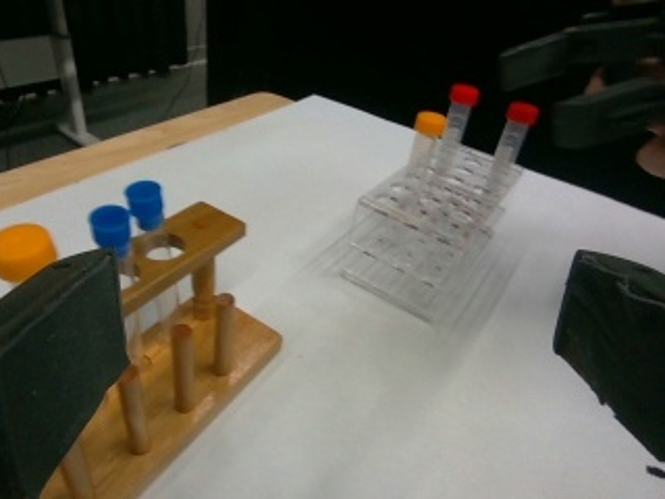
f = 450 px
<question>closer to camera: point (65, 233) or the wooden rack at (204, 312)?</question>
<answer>The wooden rack at (204, 312).</answer>
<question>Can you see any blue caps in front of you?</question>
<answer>Yes, there are blue caps.</answer>
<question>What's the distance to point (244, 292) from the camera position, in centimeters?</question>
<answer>32.9 centimeters.</answer>
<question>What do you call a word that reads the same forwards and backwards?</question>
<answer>A word that reads the same in both directions is called a palindrome.</answer>
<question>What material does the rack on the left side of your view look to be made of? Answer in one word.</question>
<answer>Wood</answer>
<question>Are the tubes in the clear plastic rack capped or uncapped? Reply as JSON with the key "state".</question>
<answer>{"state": "capped"}</answer>
